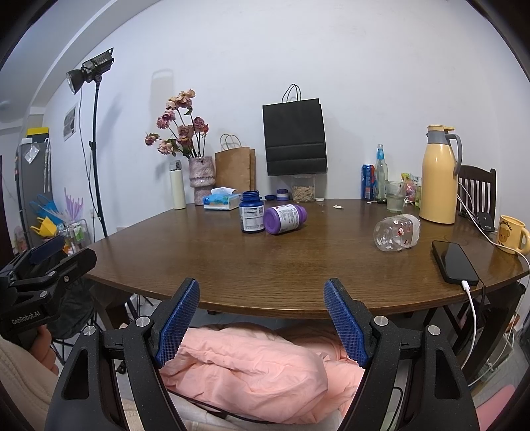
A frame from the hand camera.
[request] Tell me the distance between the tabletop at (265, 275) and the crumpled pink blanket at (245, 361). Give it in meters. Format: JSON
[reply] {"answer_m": 0.134}
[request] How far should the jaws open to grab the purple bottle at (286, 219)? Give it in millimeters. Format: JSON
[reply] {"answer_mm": 65}
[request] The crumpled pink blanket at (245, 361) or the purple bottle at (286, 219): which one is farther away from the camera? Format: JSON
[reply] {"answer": "purple bottle"}
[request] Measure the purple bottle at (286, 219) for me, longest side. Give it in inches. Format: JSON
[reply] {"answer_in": 4.2}
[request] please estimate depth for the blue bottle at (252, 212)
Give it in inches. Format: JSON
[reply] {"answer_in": 19.1}
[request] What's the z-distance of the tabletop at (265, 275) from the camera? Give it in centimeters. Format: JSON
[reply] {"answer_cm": 30.3}
